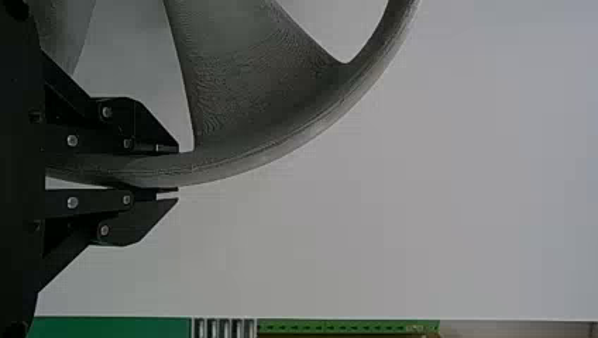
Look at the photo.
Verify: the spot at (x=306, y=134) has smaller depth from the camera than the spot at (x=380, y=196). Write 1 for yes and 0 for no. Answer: 1
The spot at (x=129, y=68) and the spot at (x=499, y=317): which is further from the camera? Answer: the spot at (x=499, y=317)
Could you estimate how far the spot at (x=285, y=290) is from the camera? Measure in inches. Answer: 11.5 inches
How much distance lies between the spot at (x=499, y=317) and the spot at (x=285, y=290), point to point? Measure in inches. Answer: 9.0 inches
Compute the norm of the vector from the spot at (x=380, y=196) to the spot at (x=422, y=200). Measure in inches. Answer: 1.7 inches
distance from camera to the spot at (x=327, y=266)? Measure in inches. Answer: 11.6 inches
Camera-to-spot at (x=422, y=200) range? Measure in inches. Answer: 11.7 inches
